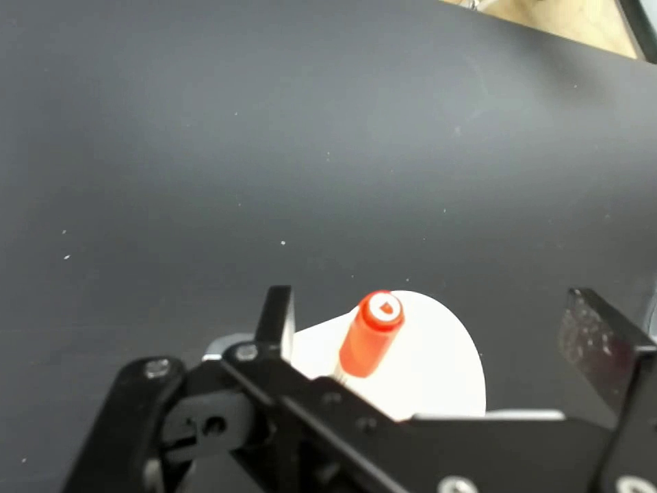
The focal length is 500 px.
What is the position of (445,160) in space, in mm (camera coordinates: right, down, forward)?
(95, -69, 404)

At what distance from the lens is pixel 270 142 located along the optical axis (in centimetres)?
32.6

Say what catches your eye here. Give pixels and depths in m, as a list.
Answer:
- black table (239, 171): 0.312 m
- white cup (440, 362): 0.227 m
- red-ended marker (368, 339): 0.189 m

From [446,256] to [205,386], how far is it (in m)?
0.298

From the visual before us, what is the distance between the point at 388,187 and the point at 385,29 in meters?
0.130

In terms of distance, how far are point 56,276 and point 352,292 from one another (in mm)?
174

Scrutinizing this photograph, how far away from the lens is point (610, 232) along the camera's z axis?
0.502m

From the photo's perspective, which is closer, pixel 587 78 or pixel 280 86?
pixel 280 86

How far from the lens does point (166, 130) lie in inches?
11.56

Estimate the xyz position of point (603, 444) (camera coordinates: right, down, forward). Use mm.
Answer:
(47, 34, 86)

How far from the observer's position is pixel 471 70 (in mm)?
439

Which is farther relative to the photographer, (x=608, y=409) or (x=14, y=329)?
(x=608, y=409)

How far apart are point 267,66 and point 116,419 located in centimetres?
28.6

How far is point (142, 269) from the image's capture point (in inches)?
10.74

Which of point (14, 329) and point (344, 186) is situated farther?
point (344, 186)

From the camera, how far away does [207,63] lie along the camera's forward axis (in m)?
0.315

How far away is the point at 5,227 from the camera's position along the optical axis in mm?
245

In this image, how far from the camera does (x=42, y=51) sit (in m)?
0.268
